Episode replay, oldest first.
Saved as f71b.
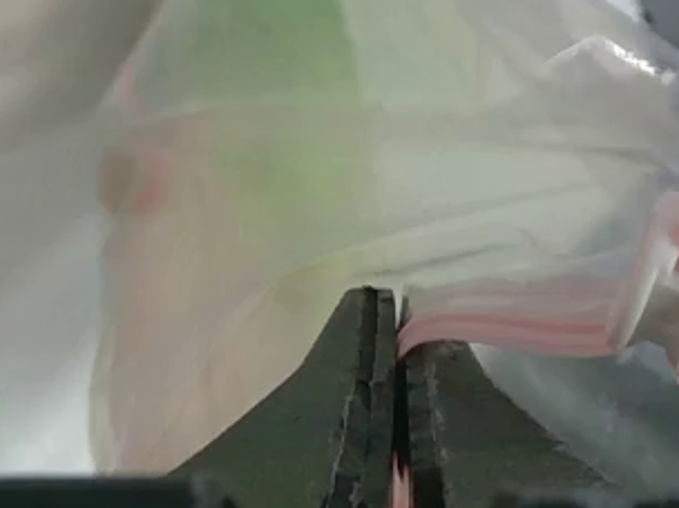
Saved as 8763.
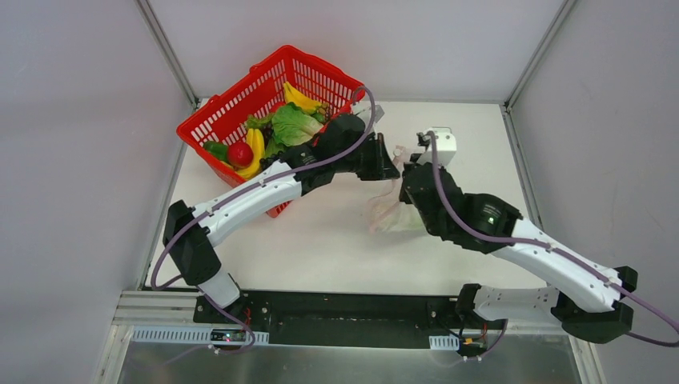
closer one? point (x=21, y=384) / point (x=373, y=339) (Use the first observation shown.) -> Point (x=373, y=339).
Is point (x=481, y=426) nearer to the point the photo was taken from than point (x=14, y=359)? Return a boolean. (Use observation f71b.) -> True
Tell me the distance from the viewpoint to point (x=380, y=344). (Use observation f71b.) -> 11.6cm.
